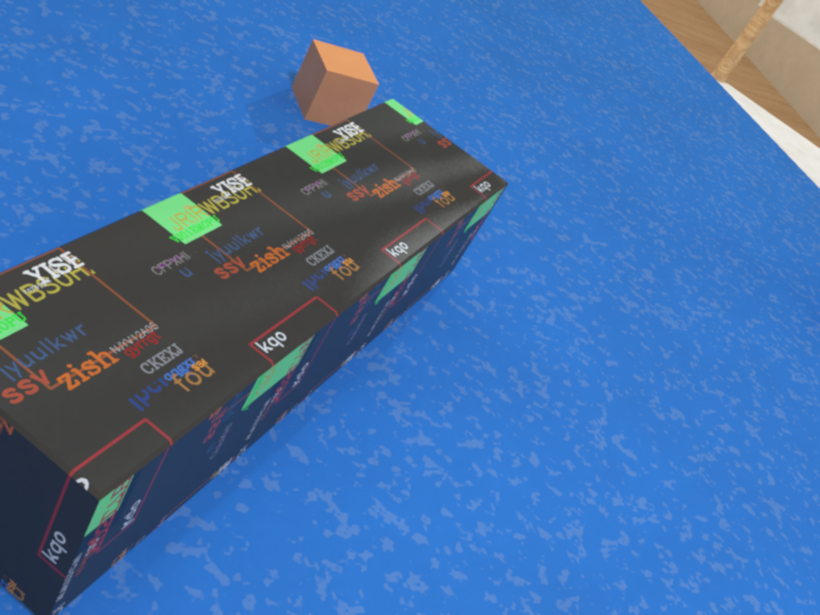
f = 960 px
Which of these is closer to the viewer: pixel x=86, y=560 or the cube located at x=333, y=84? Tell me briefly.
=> It looks like pixel x=86, y=560 is nearer.
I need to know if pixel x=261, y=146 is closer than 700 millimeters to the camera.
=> Yes.
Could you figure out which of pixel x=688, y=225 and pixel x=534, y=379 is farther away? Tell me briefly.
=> I'd go with pixel x=688, y=225.
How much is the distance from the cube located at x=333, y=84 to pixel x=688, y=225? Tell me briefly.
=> Around 203 millimeters, point to point.
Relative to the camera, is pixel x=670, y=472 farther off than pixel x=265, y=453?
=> Yes.
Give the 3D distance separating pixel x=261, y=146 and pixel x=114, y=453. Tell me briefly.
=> It comes to 198 millimeters.
